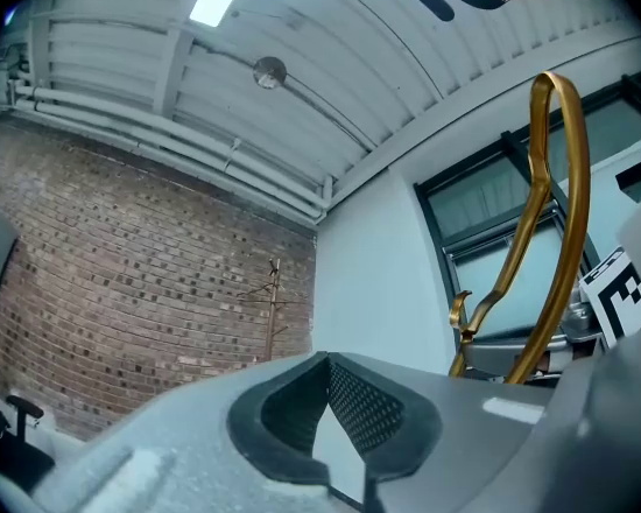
Question: between the surface at column 329, row 238 and the surface at column 464, row 262 which is further from camera
Answer: surface at column 329, row 238

Question: Which of the surface at column 261, row 357 or the surface at column 389, row 332 is the shorter distance from the camera?
Answer: surface at column 389, row 332

Question: Could you estimate how far the surface at column 408, row 126 is from the camera (meters)?
Answer: 1.213

